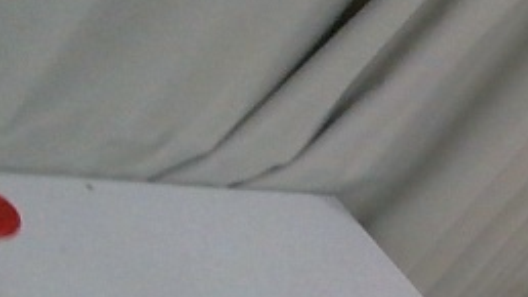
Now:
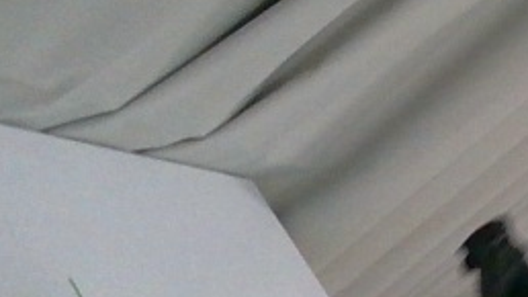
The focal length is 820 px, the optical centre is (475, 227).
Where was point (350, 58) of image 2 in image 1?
[412, 69]
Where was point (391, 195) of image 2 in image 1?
[466, 191]
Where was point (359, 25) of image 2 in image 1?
[415, 38]
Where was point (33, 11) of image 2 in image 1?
[132, 77]
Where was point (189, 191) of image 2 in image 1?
[282, 215]
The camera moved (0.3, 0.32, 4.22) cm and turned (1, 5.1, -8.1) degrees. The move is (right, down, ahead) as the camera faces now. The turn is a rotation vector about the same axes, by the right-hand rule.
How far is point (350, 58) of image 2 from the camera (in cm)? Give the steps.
In image 1: (412, 69)
Lens distortion: small
With the camera's turn undone = (412, 69) rotated by (-1, -5.1, 8.1) degrees = (361, 70)
Disparity in y = 70 − 58 = 12 px
Pixels from centre = 70 − 227 = -157 px
Depth = (focal length × move down − pixels from centre × move ahead) / disparity = (820 × 0.32 − (-157) × 4.22) / 12 = (262.4 − (-662.54)) / 12 = 924.94 / 12 = 77.1 cm
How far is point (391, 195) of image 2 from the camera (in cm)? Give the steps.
In image 1: (466, 191)
Lens distortion: small
With the camera's turn undone = (466, 191) rotated by (-1, -5.1, 8.1) degrees = (397, 199)
Disparity in x = 397 − 391 = 6 px, too small to triangulate
Depth ≈ 105.6 cm
